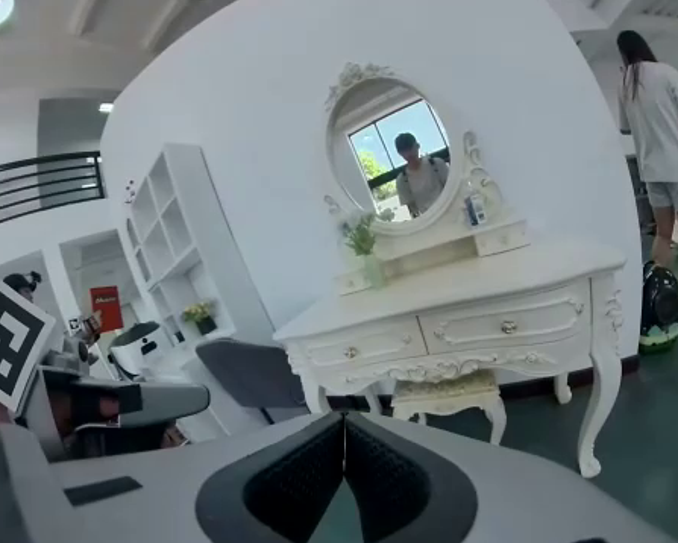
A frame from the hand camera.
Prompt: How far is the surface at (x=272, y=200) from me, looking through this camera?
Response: 1103 millimetres

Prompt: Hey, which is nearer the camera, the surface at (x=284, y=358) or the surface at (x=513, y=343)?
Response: the surface at (x=513, y=343)

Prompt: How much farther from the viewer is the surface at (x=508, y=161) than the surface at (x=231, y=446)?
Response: 572 millimetres

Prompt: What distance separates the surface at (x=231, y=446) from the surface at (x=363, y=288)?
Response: 807 millimetres

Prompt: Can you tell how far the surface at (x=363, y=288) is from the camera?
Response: 861 millimetres

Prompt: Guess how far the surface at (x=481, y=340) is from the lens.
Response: 456 millimetres

